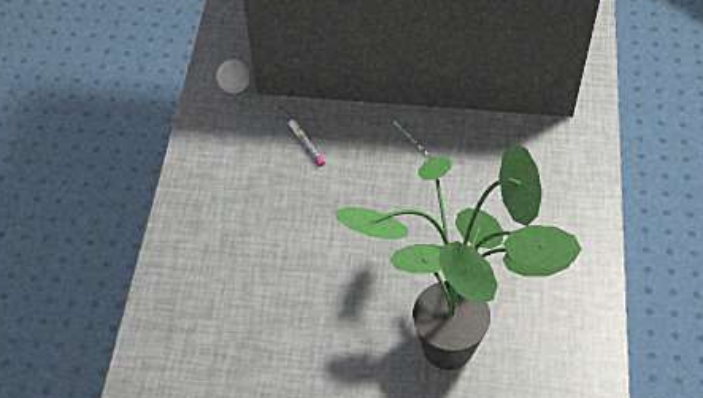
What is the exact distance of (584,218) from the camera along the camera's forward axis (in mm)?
1263

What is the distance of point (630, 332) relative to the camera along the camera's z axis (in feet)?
7.265

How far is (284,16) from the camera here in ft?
4.111

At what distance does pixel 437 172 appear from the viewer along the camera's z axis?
110.8 cm

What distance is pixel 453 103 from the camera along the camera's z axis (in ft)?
4.433

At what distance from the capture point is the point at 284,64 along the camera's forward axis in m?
1.324

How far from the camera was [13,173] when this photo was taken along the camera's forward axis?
247.3cm

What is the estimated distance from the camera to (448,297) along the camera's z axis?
109.5 cm

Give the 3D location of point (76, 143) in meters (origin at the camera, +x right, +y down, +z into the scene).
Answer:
(-0.640, -0.130, 2.517)

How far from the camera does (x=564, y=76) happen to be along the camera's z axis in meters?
1.286
